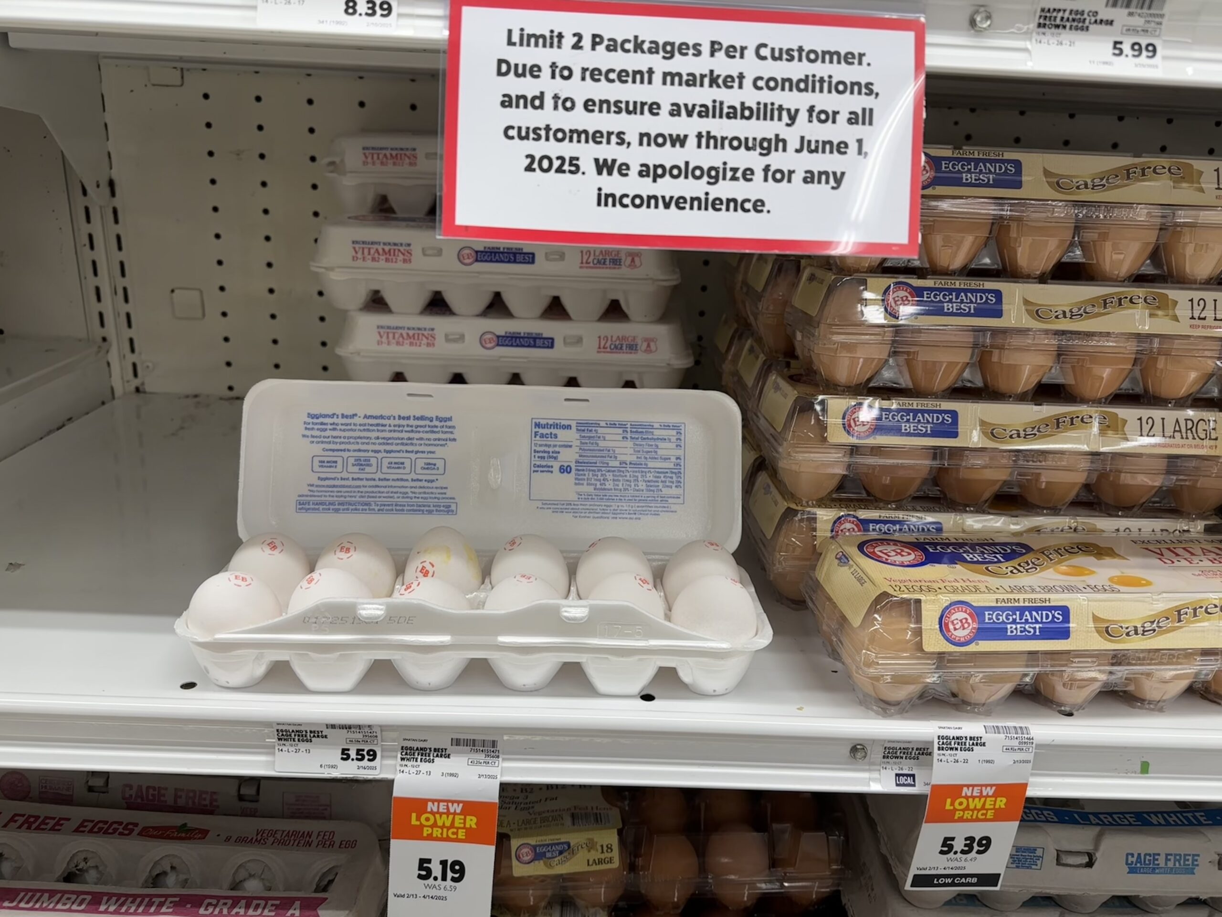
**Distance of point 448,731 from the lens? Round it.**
about 67 centimeters

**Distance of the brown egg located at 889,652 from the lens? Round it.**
about 67 centimeters

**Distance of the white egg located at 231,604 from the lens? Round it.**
about 67 centimeters

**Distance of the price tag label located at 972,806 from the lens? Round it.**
about 67 centimeters

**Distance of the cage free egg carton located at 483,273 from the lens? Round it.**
about 85 centimeters

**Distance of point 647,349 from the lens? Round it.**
about 87 centimeters

